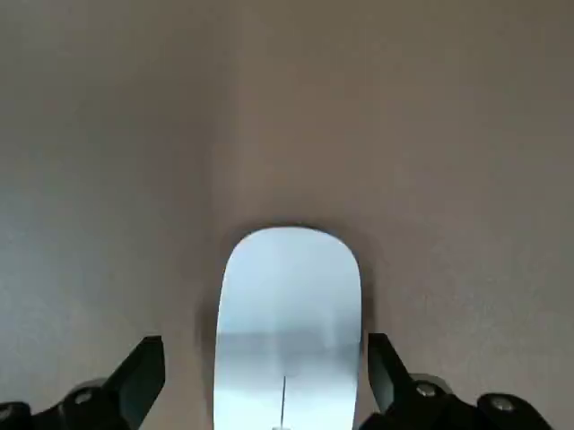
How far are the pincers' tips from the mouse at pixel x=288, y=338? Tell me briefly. The straight-line distance between the gripper tips and the mouse at pixel x=288, y=338 is 0.02m.
